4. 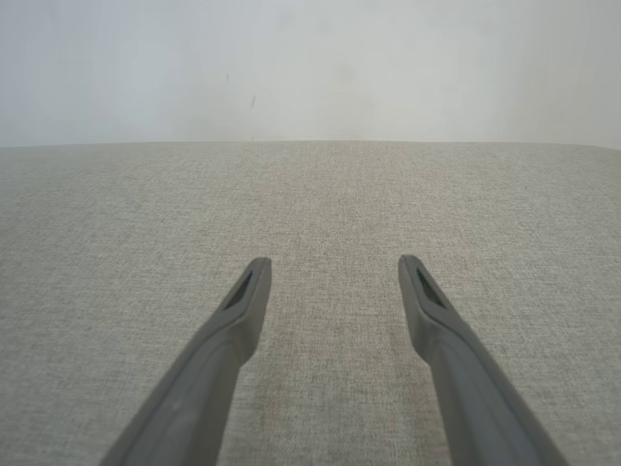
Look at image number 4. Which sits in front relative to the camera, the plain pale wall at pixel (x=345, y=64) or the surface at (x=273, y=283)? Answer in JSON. {"result": "surface at (x=273, y=283)"}
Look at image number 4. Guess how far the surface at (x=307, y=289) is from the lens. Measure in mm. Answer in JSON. {"result_mm": 156}
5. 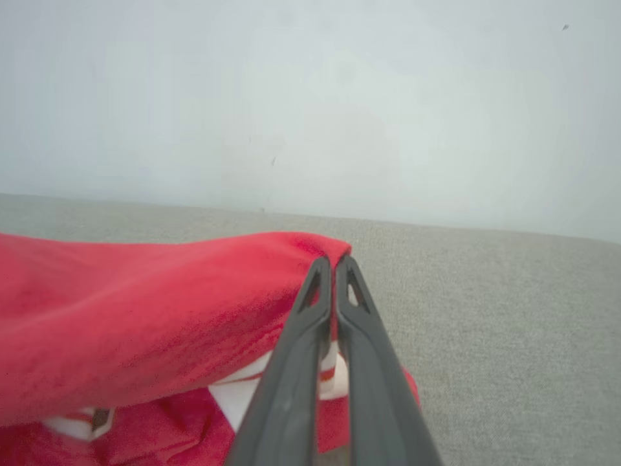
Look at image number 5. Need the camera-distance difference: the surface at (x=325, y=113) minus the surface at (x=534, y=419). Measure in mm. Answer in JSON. {"result_mm": 309}
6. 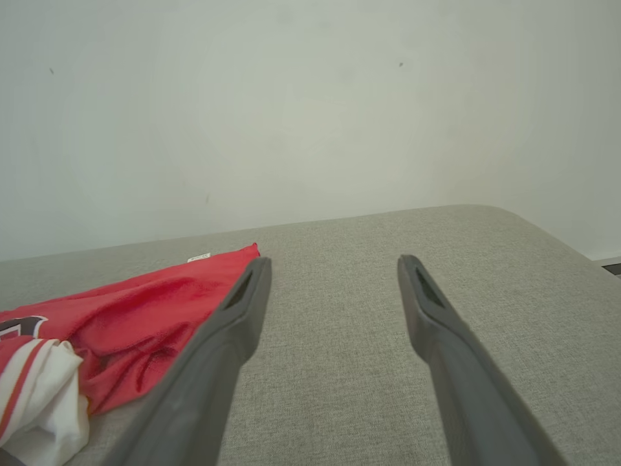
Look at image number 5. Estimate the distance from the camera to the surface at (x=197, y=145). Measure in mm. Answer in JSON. {"result_mm": 534}
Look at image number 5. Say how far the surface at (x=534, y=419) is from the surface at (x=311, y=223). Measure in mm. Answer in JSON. {"result_mm": 269}
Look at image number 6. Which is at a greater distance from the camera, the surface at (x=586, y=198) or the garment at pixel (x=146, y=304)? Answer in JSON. {"result": "surface at (x=586, y=198)"}
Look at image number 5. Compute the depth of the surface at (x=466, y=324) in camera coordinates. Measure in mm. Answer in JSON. {"result_mm": 216}
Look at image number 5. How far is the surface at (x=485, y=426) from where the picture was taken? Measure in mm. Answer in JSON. {"result_mm": 156}
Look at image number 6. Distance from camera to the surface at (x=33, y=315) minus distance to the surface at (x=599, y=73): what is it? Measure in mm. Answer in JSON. {"result_mm": -316}
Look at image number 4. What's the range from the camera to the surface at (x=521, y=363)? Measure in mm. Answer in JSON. {"result_mm": 116}
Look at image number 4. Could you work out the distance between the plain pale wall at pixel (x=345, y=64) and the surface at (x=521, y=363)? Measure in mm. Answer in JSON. {"result_mm": 454}
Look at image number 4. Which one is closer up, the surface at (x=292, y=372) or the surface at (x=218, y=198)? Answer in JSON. {"result": "surface at (x=292, y=372)"}
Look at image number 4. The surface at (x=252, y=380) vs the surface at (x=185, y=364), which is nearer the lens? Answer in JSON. {"result": "surface at (x=185, y=364)"}
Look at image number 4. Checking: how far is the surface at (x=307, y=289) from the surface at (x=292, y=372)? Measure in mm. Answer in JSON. {"result_mm": 43}
